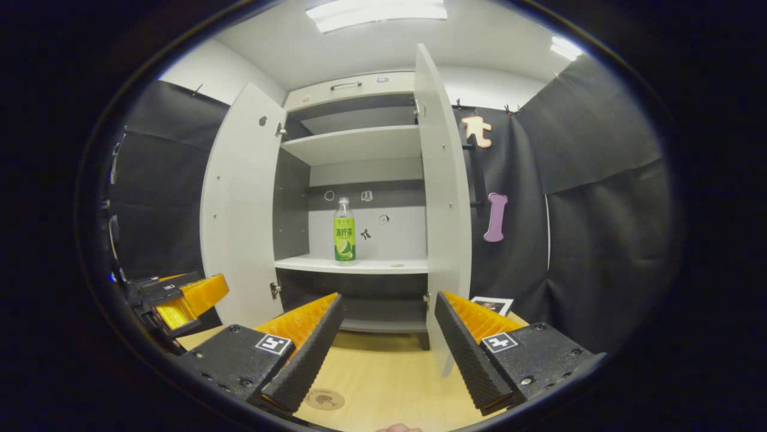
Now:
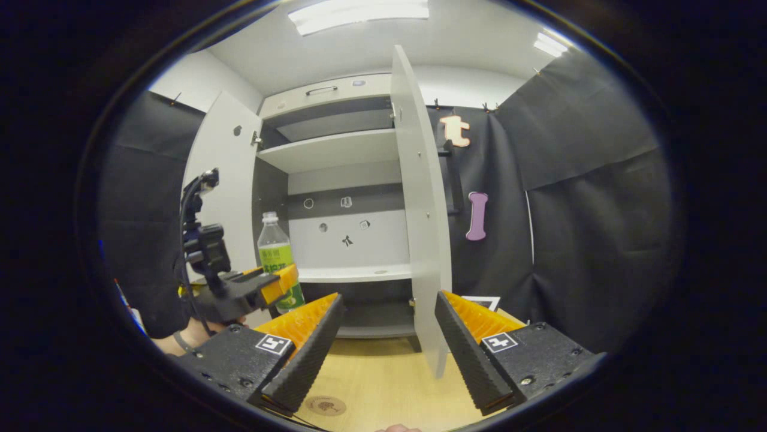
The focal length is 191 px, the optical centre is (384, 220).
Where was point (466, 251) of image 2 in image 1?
[483, 251]
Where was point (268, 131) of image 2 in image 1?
[292, 123]
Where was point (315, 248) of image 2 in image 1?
[333, 239]
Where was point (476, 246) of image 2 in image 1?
[493, 248]
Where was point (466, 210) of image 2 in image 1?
[487, 208]
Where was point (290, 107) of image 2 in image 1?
[314, 101]
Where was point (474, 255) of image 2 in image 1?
[491, 256]
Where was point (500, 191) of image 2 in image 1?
[520, 193]
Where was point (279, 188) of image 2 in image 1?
[301, 179]
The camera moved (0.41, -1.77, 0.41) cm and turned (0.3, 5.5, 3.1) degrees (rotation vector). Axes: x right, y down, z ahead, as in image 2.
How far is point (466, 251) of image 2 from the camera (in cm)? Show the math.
In image 1: (483, 251)
Lens distortion: too large to triangulate
Depth by eye ≈ 93.3 cm
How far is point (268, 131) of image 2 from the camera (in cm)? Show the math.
In image 1: (292, 123)
Lens distortion: too large to triangulate
Depth by eye ≈ 52.7 cm
